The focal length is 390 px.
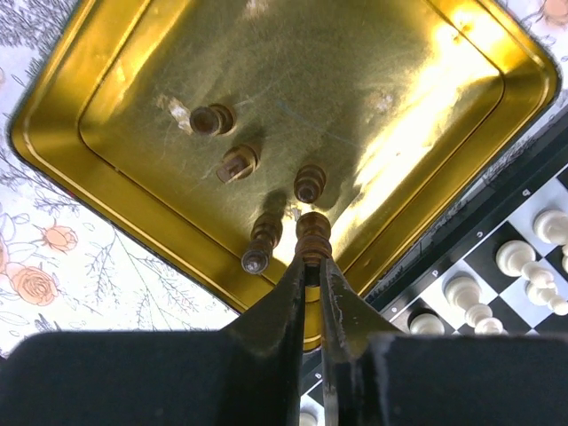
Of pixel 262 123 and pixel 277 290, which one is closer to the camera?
pixel 277 290

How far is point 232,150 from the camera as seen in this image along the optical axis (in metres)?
0.199

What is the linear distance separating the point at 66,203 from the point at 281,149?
13.2cm

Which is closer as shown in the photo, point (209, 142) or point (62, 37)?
point (62, 37)

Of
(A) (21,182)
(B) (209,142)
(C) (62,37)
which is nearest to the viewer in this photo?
(C) (62,37)

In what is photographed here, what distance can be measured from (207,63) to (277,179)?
70 mm

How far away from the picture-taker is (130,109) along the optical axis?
21.1 centimetres

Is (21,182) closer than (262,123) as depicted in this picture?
No

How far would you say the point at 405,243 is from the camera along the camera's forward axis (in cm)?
17.6

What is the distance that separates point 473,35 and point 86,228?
0.236m

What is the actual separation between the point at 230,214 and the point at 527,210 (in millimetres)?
162

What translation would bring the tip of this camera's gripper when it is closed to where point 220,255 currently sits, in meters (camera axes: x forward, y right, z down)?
(0.068, -0.047, 0.003)

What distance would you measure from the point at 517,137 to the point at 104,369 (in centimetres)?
17.1

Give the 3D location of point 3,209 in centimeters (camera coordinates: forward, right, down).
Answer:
(23.9, -16.5, -0.2)

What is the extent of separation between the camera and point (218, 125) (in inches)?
7.06

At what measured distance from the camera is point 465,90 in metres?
0.191

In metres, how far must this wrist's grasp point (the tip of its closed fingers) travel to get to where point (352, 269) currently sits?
0.070

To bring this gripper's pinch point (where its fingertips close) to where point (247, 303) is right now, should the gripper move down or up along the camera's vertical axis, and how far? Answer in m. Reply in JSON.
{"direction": "down", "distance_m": 0.024}

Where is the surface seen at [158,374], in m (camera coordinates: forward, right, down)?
(0.032, -0.010, 0.013)

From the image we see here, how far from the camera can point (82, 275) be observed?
24.7 cm

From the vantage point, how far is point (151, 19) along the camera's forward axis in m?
0.196

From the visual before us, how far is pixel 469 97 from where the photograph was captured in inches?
7.56

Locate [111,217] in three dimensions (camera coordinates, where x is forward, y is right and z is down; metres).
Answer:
(0.178, -0.077, 0.002)

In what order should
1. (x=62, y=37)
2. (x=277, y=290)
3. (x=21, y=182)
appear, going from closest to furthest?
1. (x=277, y=290)
2. (x=62, y=37)
3. (x=21, y=182)

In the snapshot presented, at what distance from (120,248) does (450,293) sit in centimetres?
19.4

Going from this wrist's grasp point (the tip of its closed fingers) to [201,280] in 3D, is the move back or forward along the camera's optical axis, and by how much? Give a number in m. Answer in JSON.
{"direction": "forward", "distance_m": 0.037}

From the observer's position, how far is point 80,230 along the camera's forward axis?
23.9 centimetres
